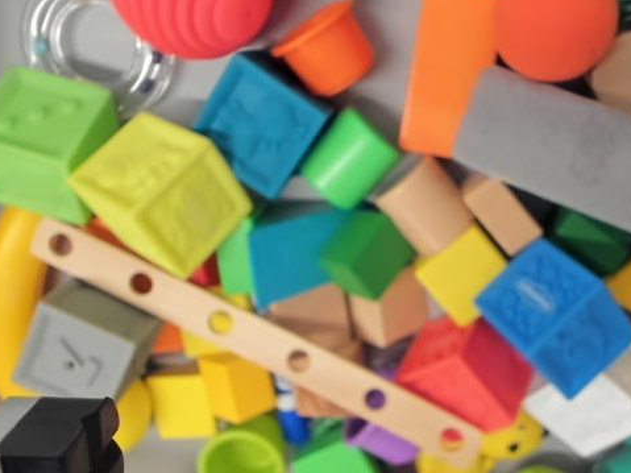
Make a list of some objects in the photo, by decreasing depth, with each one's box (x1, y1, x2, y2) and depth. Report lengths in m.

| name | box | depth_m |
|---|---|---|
| orange rectangular block | [349, 267, 428, 348] | 0.416 |
| wooden strip with holes | [32, 219, 482, 468] | 0.394 |
| blue textured cube | [248, 203, 348, 307] | 0.374 |
| orange rectangular block | [462, 175, 543, 256] | 0.364 |
| gray textured cube | [13, 281, 162, 398] | 0.359 |
| blue textured cube | [195, 53, 333, 198] | 0.346 |
| yellow-green textured cube | [69, 113, 252, 278] | 0.321 |

